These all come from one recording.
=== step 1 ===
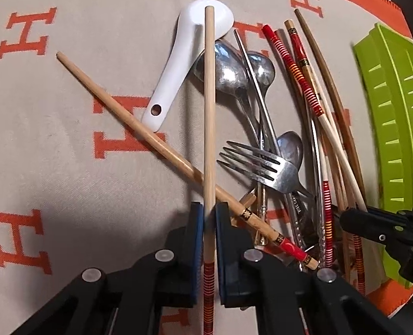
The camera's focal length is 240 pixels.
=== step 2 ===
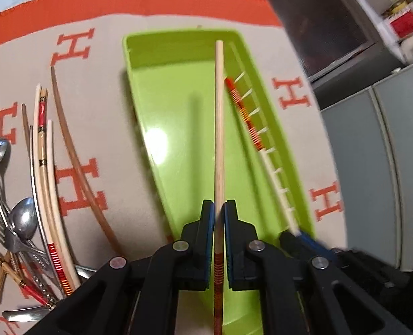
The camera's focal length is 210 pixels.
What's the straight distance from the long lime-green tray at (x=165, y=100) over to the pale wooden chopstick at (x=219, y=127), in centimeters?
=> 7.9 cm
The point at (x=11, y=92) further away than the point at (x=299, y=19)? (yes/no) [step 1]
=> no
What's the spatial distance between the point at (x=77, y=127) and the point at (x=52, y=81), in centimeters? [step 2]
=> 6.2 cm
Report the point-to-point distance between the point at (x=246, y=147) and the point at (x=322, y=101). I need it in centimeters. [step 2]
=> 56.7 cm
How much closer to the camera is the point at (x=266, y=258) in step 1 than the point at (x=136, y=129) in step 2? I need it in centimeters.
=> 9.7 cm
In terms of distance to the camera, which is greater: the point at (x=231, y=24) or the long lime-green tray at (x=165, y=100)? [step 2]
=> the point at (x=231, y=24)
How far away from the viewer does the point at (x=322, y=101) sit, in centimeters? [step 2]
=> 59.9 cm
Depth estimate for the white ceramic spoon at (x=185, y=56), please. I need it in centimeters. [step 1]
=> 14.1 cm
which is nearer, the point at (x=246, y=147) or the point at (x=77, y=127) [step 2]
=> the point at (x=77, y=127)
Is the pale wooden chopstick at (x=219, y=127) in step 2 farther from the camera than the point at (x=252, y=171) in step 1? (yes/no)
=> no
